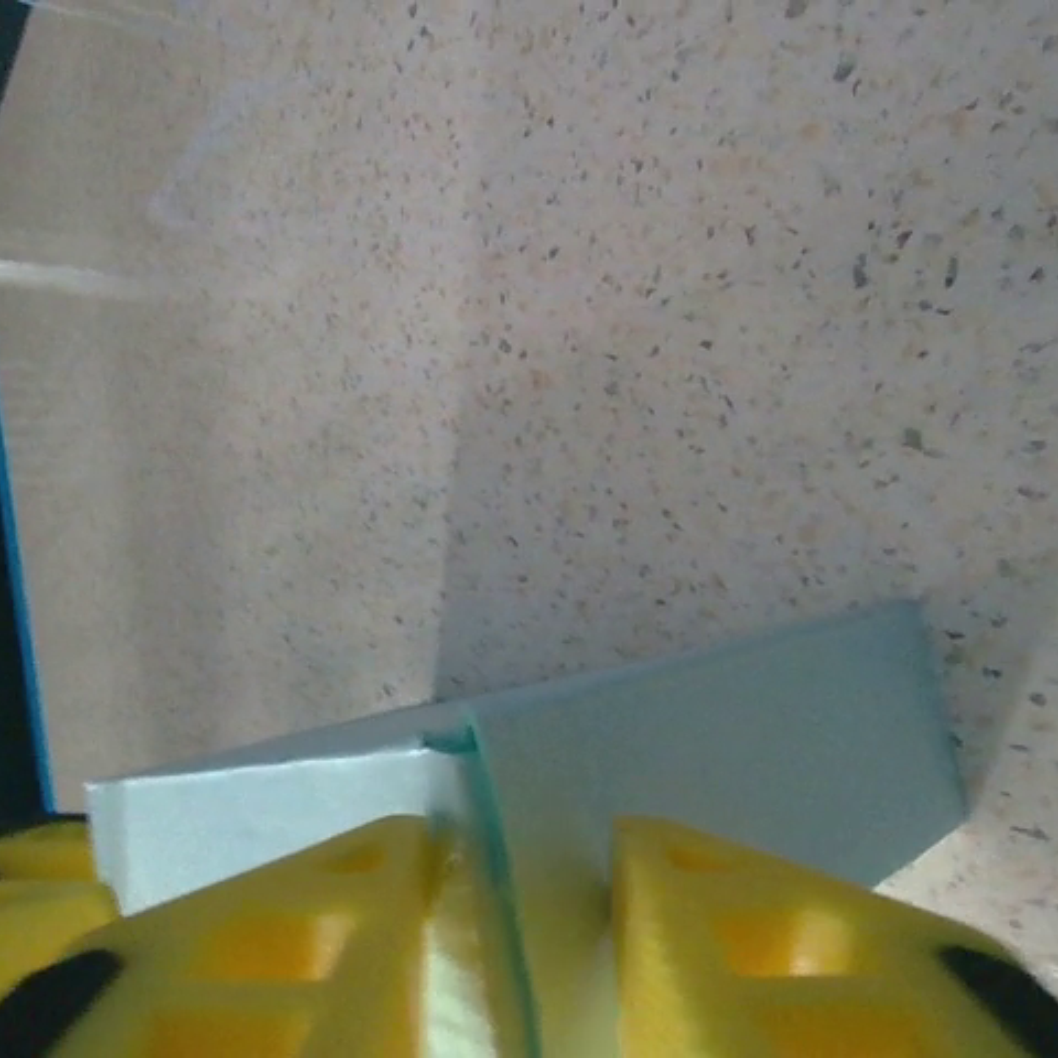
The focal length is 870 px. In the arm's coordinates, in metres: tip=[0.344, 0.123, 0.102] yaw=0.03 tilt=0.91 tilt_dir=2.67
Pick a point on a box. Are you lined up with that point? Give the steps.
Box: at (728, 750)
Spot straight below the gripper: (523, 858)
Offset right in the picture ≈ 0.004 m
Offset up in the picture ≈ 0.006 m
Picture right, in the arm's axes = (cos(yaw), sin(yaw)) = (cos(0.03), sin(0.03)) = (1.000, 0.030)
Picture up, in the arm's axes = (-sin(yaw), cos(yaw)) = (-0.030, 1.000)
Move = offset right * picture right + offset up * picture up = 0.004 * (1.000, 0.030) + 0.006 * (-0.030, 1.000) = (0.004, 0.006) m
Goal = tip + move = (0.344, 0.123) + (0.004, 0.006) = (0.348, 0.129) m
Length of the move = sqrt(0.004^2 + 0.006^2) = 0.007 m
Lined up (within 0.02 m)? 0.007 < 0.02, so yes
